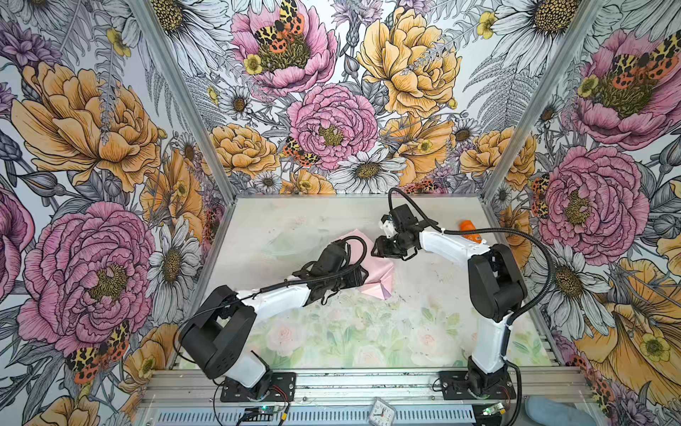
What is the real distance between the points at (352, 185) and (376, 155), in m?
0.191
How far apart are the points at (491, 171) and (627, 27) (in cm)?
59.8
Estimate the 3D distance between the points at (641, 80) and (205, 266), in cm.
141.7
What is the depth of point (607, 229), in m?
0.707
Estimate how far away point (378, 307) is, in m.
0.908
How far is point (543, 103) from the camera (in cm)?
92.0
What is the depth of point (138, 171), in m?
0.729
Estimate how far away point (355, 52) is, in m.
0.843
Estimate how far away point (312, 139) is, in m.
1.067
